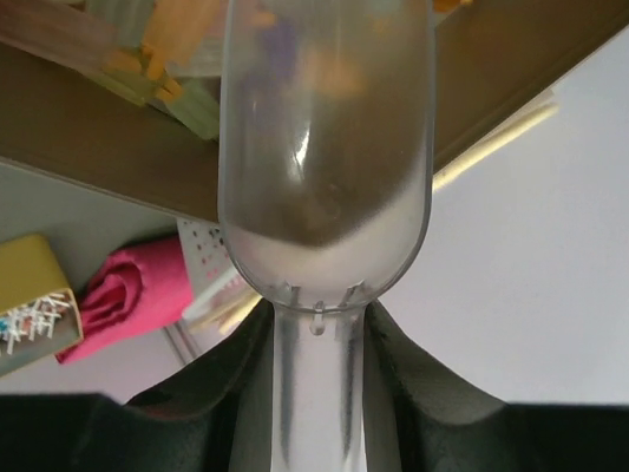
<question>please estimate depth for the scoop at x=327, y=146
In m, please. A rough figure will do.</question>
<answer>~0.12 m.</answer>
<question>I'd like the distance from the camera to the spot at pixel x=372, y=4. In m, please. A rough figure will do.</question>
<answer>~0.12 m.</answer>
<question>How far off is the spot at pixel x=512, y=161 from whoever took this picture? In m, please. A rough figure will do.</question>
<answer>~0.47 m.</answer>
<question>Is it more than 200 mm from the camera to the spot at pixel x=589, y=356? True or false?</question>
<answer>True.</answer>
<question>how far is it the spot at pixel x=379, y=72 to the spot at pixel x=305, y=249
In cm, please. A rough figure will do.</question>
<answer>~5 cm.</answer>
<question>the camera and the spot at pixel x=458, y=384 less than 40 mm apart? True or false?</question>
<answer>False.</answer>
